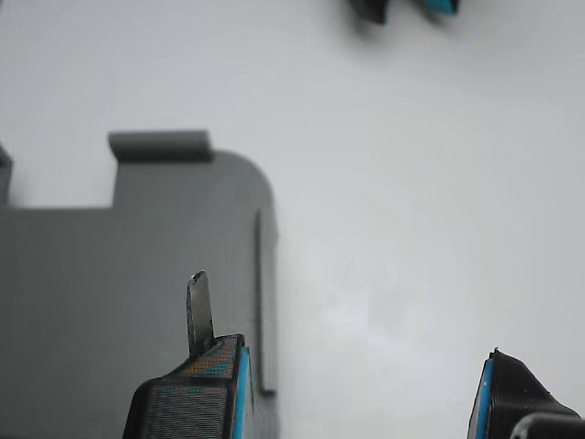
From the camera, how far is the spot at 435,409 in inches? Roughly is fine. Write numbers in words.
Thirteen inches.
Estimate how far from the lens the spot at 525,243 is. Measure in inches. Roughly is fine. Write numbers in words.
Fourteen inches.
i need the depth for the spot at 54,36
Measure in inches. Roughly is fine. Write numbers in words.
Seventeen inches.
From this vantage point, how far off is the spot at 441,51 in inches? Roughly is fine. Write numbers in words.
Seventeen inches.
